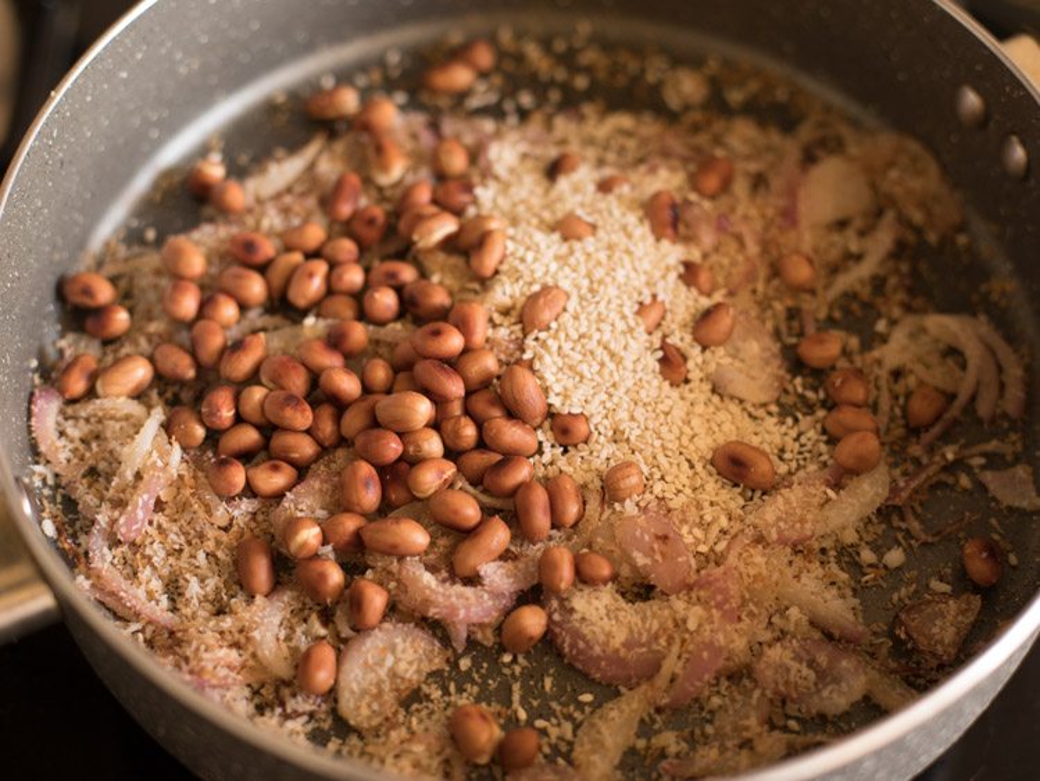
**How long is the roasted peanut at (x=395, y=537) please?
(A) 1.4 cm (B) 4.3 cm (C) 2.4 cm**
A

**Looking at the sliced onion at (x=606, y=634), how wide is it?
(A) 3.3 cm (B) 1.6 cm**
B

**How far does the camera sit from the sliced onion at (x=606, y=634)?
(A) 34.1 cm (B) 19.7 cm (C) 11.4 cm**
A

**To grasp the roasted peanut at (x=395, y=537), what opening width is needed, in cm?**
0.8 cm.

